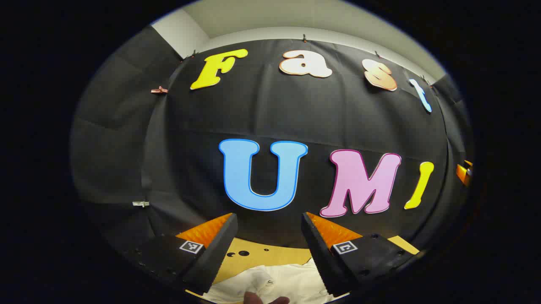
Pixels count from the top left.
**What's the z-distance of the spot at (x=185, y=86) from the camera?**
21.4 inches

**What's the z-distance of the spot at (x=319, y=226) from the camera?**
3.9 inches

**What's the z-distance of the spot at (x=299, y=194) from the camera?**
18.7 inches

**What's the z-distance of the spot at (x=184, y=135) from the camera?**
21.2 inches

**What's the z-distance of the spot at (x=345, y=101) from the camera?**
17.2 inches

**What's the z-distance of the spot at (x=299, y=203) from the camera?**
18.8 inches

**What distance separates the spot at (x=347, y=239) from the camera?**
2.7 inches

